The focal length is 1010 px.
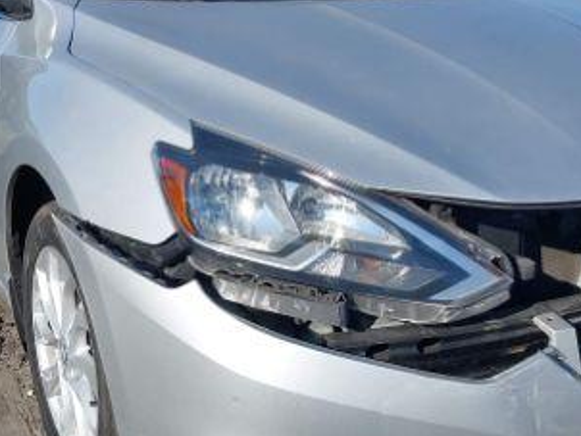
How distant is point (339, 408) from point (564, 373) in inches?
16.2

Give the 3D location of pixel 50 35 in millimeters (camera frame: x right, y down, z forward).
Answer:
(-598, -457, 2535)

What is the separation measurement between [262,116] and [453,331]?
0.57m

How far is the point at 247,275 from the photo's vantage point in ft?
6.04

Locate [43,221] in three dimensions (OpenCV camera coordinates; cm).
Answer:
(-59, 1, 243)

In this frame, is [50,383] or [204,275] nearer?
[204,275]

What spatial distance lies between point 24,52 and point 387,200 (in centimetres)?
122

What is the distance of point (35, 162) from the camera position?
2407 millimetres

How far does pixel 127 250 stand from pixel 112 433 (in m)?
0.43

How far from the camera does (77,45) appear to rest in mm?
2435

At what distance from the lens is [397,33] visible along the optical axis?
2.47 meters

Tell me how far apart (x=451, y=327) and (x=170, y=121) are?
0.68m

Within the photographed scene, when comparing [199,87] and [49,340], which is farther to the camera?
[49,340]

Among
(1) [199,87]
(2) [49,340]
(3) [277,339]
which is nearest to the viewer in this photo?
(3) [277,339]

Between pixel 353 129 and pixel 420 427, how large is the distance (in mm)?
584

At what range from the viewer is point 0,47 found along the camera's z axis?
2.77 metres

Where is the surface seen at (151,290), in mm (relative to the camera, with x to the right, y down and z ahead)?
(-262, 137, 1924)

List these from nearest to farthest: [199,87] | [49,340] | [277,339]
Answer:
[277,339] → [199,87] → [49,340]

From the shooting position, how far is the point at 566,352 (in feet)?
5.99

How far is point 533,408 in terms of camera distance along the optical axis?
1788 mm

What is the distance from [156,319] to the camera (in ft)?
6.26

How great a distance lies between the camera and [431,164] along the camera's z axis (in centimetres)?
191

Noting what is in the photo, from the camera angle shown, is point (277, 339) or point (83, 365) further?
point (83, 365)
